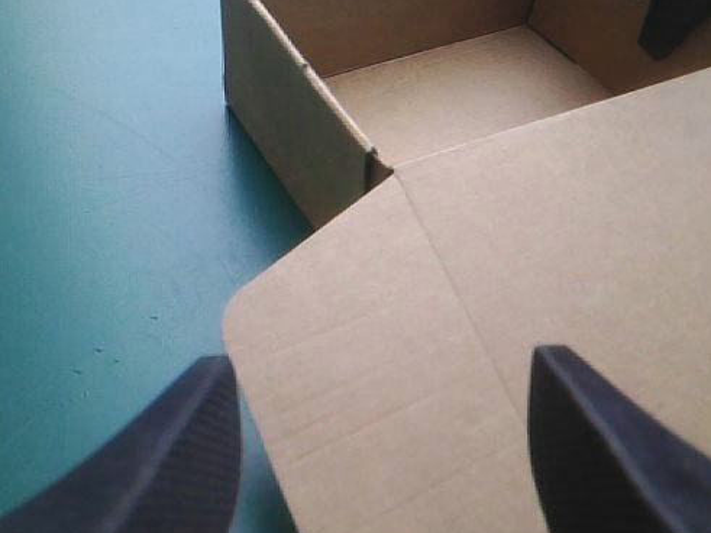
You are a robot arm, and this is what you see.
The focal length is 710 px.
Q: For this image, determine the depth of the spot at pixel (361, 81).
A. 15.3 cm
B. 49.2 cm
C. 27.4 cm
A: B.
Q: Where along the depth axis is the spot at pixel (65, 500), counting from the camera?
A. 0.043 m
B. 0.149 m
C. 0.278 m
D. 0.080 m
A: D.
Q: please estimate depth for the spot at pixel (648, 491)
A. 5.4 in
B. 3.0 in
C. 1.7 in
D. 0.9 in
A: B.
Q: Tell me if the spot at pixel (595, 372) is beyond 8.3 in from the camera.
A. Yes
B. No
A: B.
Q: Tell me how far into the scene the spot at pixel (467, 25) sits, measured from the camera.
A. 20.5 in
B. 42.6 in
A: A.
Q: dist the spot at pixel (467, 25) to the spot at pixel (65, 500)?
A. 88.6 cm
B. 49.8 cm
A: B.
